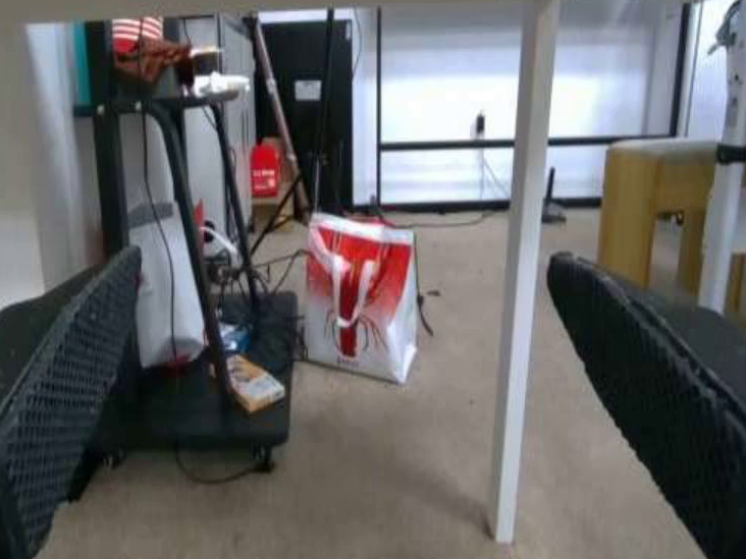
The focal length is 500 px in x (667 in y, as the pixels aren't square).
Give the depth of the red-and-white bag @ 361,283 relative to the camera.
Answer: 128.2 centimeters
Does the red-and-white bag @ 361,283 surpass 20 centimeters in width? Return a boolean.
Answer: true
